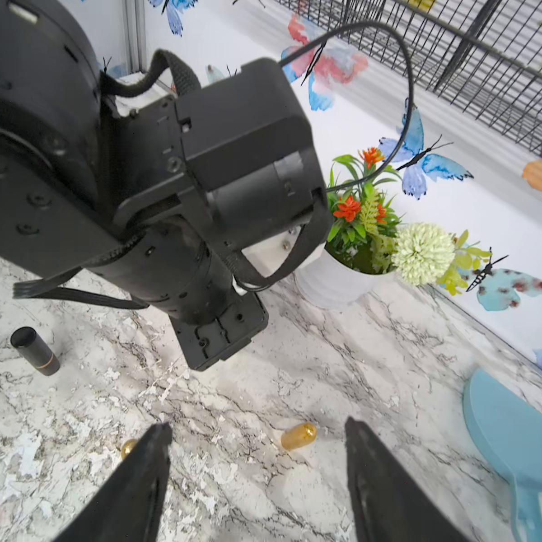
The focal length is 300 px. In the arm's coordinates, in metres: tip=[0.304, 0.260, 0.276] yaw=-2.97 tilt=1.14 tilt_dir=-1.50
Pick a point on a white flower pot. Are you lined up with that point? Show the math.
White flower pot: at (330, 285)
Spot straight below the gripper: (189, 495)
Gap right in the image ≈ 0.144 m
Gap up in the image ≈ 0.203 m
Image right, in the arm's axes = (cos(yaw), sin(yaw)) = (cos(-2.97), sin(-2.97)) = (-0.985, -0.171)
Image up, in the arm's axes = (-sin(yaw), cos(yaw)) = (0.171, -0.985)
Move = gap right · image right + gap up · image up = 0.144 · (-0.985, -0.171) + 0.203 · (0.171, -0.985) = (-0.107, -0.225) m
New position = tip + move = (0.304, 0.260) + (-0.107, -0.225) = (0.197, 0.035) m
Length of the move = √((-0.107)² + (-0.225)²) = 0.249 m
Lined up (within 0.02 m)? 0.249 ≥ 0.02, so no
